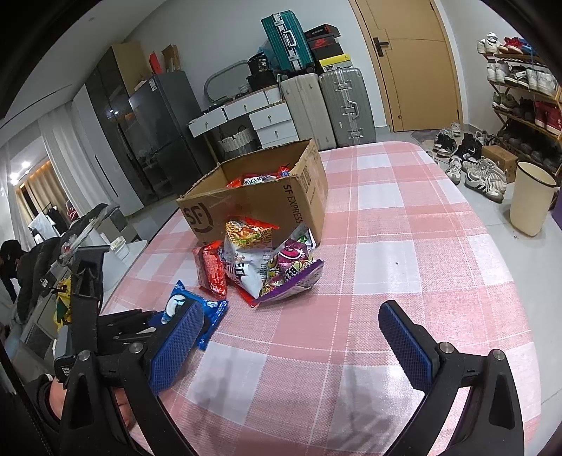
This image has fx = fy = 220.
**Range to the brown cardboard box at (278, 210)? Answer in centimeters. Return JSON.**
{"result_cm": 28}

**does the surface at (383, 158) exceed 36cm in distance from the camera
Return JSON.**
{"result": true}

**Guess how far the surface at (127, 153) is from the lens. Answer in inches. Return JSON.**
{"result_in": 86}

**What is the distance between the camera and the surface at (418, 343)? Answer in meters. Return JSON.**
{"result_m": 0.07}

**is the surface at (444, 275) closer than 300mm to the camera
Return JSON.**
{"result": true}

